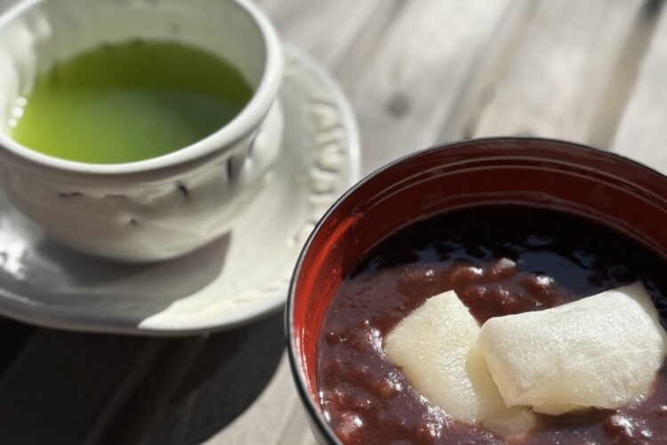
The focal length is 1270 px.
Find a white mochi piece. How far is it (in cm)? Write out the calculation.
Location: (452, 366)
Opposite edges: (409, 316), (510, 433)
Apparent size = sqrt((510 - 409)**2 + (433 - 316)**2) = 155 px
Real size ~ 4.4 cm
Distance from the camera = focal length * real size / apparent size = 1270 * 4.4 / 155 = 36.1 cm
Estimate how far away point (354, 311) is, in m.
0.374
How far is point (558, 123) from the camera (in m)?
0.504
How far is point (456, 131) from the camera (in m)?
0.504
